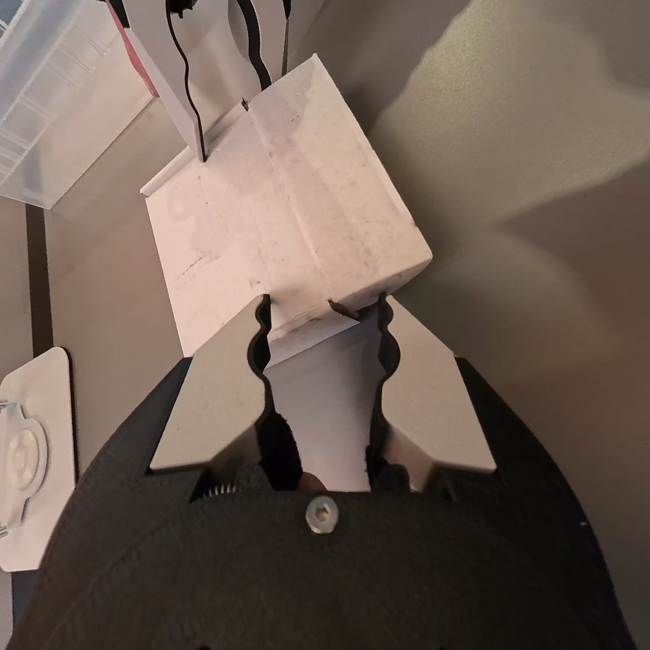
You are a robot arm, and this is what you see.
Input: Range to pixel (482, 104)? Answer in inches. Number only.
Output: 6.6
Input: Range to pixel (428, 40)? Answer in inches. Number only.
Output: 7.4
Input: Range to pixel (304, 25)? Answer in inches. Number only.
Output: 9.1
